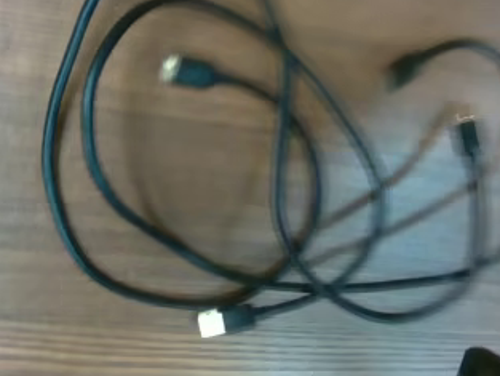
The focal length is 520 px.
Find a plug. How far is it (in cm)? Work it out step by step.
Location: (234, 319)
Edge pixels: (198, 325), (254, 315)
Size in the image = √((254 - 198)² + (325 - 315)²) = 57 px
True size ≈ 3.3 cm
Depth = focal length · true size / size in the image = 520 · 3.3 / 57 = 30.1 cm
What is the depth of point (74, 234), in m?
0.27
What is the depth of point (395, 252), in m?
0.33
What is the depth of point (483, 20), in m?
0.31
